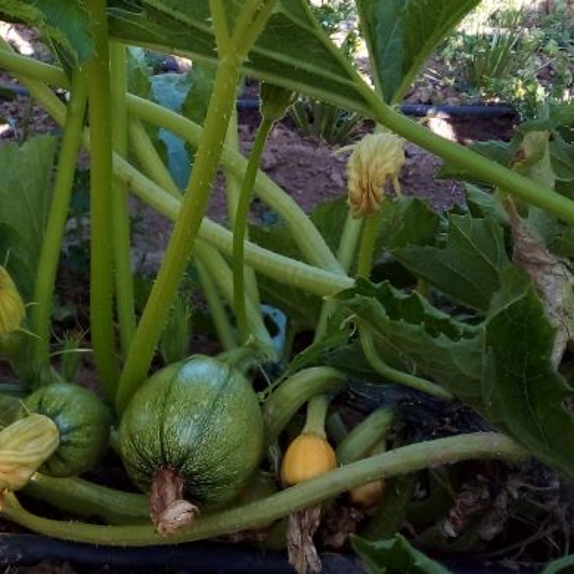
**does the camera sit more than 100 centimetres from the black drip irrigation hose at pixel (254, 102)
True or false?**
true

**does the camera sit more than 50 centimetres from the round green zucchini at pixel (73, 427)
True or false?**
true

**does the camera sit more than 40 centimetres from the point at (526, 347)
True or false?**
true

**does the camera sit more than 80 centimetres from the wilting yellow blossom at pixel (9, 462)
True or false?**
true

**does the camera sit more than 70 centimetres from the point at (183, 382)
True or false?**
true

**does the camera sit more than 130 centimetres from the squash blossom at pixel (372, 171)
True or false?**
false

